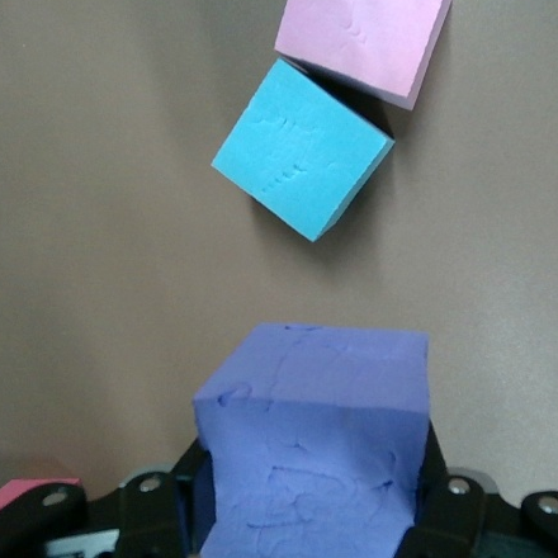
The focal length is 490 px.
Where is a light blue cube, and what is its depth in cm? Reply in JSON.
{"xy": [303, 150], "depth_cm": 22.3}
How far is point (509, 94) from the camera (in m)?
0.259
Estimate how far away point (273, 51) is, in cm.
27.1
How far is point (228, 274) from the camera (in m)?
0.306
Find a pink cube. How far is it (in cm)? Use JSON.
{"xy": [367, 22], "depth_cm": 20.6}
